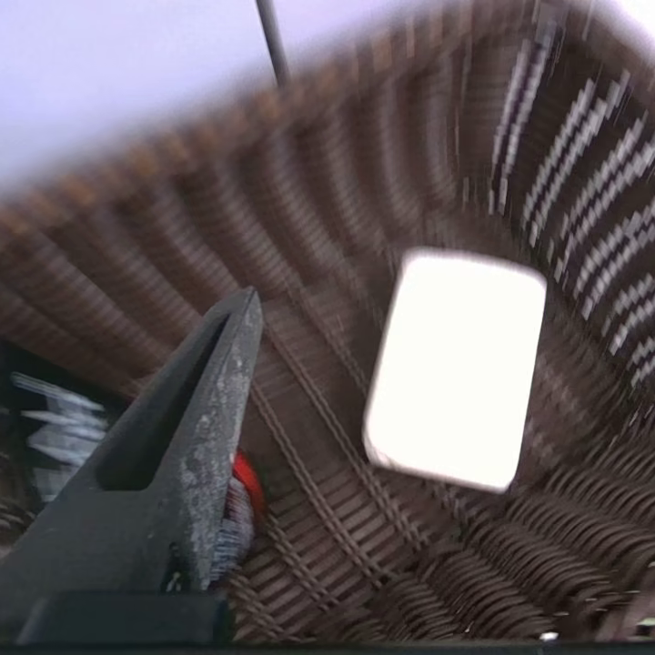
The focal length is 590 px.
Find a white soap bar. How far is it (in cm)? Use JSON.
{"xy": [458, 348], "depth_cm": 23.0}
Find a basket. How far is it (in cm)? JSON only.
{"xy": [491, 137], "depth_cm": 24.7}
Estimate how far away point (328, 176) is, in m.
0.22
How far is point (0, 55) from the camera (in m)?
0.14
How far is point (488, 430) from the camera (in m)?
0.22
